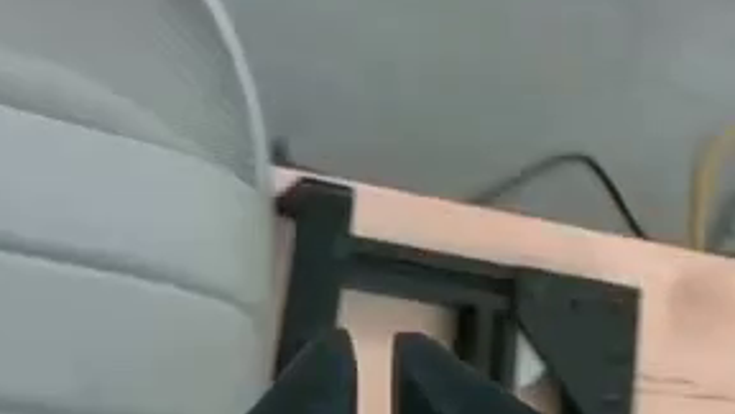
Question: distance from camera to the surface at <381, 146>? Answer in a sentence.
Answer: Relative to the camera, the surface at <381, 146> sits at a depth of 105.1 centimetres.

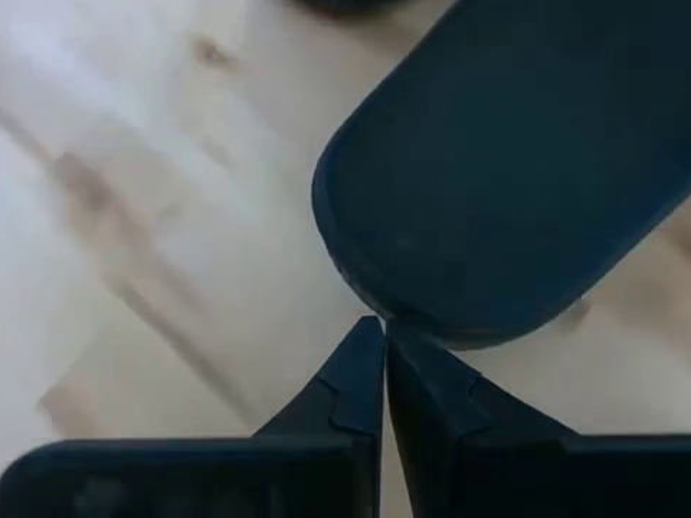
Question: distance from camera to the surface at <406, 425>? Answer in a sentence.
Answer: Relative to the camera, the surface at <406, 425> sits at a depth of 8.6 centimetres.

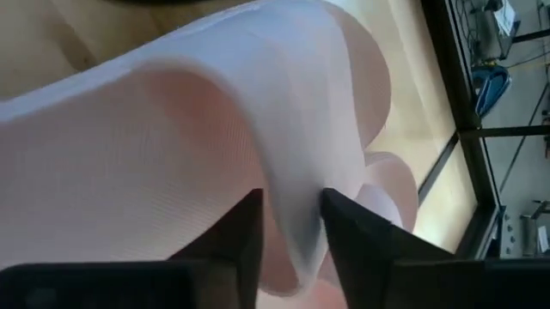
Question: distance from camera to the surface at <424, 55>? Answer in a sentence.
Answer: Relative to the camera, the surface at <424, 55> sits at a depth of 27.3 centimetres.

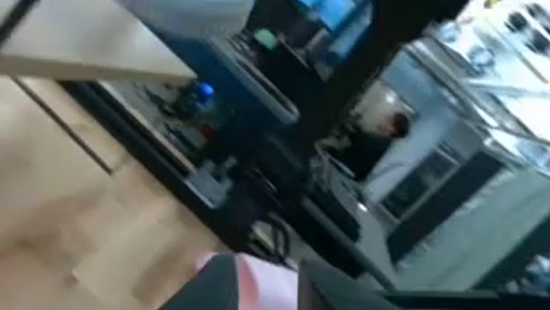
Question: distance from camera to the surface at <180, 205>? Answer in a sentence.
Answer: Relative to the camera, the surface at <180, 205> sits at a depth of 72.1 centimetres.

